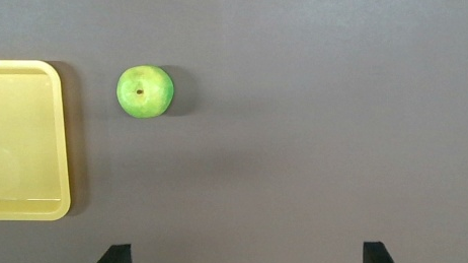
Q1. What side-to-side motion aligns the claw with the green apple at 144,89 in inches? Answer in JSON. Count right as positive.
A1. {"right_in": -6.8}

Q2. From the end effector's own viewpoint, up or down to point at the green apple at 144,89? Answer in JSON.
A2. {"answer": "up"}

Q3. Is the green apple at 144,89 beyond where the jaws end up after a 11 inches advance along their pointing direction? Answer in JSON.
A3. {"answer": true}

